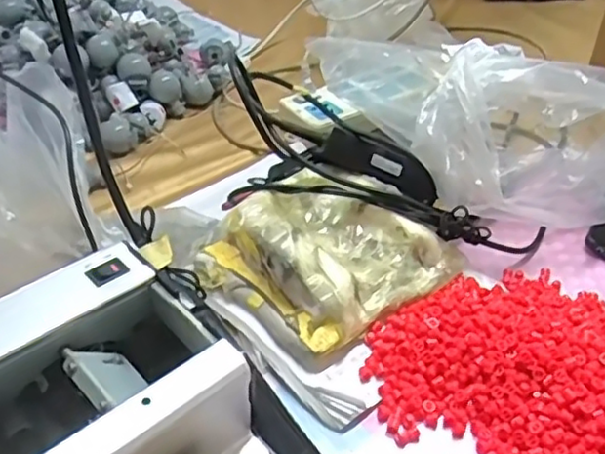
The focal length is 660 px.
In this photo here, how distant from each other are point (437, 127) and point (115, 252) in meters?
0.334

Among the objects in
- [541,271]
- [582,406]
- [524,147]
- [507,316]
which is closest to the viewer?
[582,406]

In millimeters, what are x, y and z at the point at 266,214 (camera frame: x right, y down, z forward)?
(-30, -11, 569)

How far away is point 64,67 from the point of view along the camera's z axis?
791 millimetres

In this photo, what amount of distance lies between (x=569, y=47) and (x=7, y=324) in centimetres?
100.6

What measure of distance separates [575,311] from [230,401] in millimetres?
342

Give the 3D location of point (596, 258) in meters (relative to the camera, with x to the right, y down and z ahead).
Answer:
(0.297, 0.031, 0.657)

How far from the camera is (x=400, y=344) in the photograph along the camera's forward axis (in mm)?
526

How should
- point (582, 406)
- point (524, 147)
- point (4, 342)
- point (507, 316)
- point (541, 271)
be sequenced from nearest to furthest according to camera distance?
point (4, 342), point (582, 406), point (507, 316), point (541, 271), point (524, 147)

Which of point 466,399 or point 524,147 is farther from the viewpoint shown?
point 524,147

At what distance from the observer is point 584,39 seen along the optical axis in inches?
41.88

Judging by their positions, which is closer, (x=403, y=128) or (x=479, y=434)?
(x=479, y=434)

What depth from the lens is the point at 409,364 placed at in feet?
1.694

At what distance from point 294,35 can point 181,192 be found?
1.355 feet

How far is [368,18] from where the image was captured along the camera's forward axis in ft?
3.308

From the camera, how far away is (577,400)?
0.478 m

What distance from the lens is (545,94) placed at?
0.650m

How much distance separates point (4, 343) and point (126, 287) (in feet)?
0.224

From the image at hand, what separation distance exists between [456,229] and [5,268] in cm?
38.2

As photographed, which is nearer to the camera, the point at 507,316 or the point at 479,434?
the point at 479,434

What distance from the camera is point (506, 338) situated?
519mm

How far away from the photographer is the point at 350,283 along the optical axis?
1.745ft

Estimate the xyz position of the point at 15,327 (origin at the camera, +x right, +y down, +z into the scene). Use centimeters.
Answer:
(-15.2, 5.3, 35.8)
